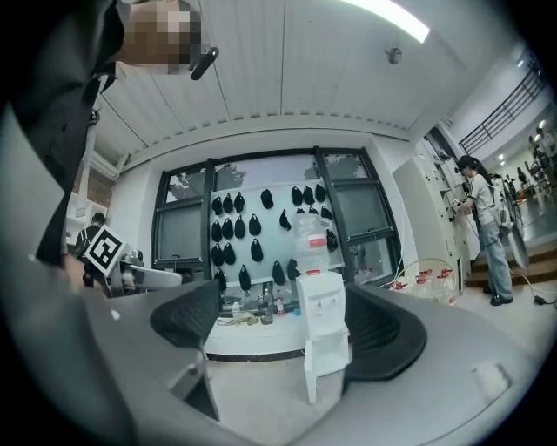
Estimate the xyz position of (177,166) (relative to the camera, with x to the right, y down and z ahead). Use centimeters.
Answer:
(-177.4, -87.1, 181.3)

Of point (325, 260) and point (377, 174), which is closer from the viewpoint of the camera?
point (325, 260)

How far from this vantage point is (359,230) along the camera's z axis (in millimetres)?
1653

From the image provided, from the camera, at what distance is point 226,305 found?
1.402m

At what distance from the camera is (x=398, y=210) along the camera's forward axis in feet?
5.062

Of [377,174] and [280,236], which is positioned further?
[377,174]

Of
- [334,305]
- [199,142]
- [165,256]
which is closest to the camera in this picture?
[334,305]

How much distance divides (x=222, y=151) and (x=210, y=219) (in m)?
1.051

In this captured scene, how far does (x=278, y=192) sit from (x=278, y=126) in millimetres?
968

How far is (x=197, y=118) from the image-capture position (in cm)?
141.1

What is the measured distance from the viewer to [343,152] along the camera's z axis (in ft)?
6.756

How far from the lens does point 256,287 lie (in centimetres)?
148.5

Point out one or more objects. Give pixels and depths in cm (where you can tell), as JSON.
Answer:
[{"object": "dispenser", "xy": [324, 323], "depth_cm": 79.3}, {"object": "clear bottle", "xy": [313, 236]}]

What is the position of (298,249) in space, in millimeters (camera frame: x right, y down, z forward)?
(129, 246, 1009)

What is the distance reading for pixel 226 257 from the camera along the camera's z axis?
1.498 meters

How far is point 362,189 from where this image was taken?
1.840m

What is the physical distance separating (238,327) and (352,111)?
10.723 ft

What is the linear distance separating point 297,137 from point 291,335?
2.424 m
